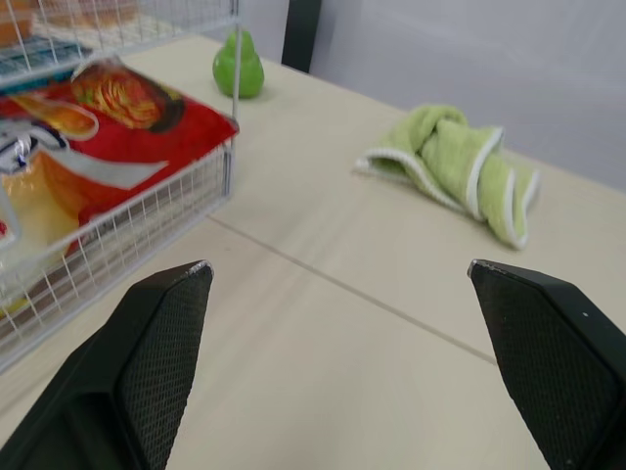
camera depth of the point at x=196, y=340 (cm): 8.9
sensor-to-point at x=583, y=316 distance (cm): 6.7
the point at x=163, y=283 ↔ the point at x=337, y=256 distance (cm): 29.0
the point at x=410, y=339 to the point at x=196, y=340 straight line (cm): 24.8
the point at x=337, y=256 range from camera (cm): 36.1
